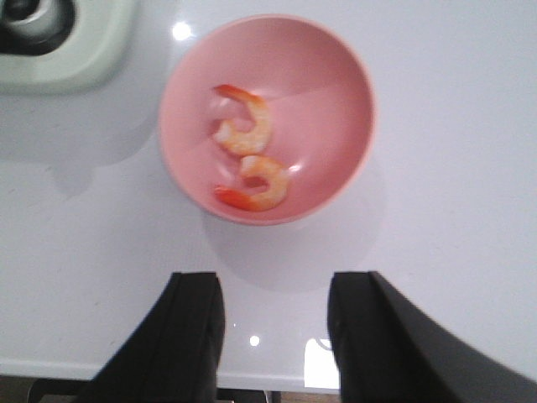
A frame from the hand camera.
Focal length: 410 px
Quick one: depth of the pink bowl? (in centimetres)

29.2

In this image, is the pink bowl narrower than 5.3 centimeters? Return a boolean.

False

